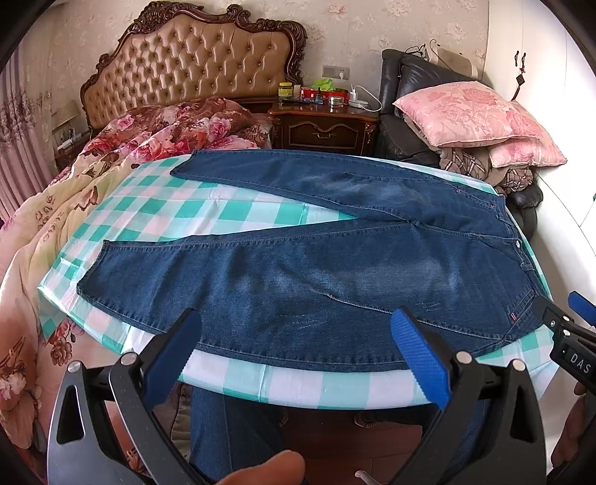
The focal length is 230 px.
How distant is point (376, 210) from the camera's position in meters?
0.399

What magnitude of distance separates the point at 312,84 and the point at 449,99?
936 millimetres

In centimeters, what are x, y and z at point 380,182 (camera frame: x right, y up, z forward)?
(19.4, 14.6, 50.0)

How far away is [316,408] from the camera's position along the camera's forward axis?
22.6 cm

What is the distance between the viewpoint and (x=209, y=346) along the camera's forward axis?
0.846 ft

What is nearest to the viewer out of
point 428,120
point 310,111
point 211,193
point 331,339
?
point 331,339

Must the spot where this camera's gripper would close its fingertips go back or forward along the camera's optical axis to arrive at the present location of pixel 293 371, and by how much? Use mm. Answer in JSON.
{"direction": "forward", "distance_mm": 113}

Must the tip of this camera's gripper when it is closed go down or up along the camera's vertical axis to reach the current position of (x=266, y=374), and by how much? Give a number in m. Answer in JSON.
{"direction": "down", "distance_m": 0.119}

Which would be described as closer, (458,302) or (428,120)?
(458,302)

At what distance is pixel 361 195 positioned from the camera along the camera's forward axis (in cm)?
45.3

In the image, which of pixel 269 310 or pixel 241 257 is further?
pixel 241 257

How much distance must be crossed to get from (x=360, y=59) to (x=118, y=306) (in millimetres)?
1699

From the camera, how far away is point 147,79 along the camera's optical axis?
1150 mm

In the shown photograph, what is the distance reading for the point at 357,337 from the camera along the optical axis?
265mm

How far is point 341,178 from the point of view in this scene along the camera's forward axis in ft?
1.663

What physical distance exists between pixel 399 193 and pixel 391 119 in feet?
2.662

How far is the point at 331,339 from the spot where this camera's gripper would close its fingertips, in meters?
0.163

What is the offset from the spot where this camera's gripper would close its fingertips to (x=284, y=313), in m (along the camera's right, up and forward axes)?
(-0.017, -0.055, 0.159)

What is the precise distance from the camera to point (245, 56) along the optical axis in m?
1.085

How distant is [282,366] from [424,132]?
91.5 centimetres

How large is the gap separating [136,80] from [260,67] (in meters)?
1.078

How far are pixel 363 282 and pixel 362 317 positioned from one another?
0.186 feet

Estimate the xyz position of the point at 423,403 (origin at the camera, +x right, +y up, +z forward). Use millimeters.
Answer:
(157, -197, 204)

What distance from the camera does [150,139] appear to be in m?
0.780

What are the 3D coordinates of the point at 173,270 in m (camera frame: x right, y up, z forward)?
(-0.207, -0.042, 0.344)

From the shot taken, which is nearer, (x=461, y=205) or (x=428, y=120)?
(x=461, y=205)

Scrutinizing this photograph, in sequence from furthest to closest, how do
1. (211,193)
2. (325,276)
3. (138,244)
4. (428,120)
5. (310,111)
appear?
(310,111) → (428,120) → (211,193) → (138,244) → (325,276)
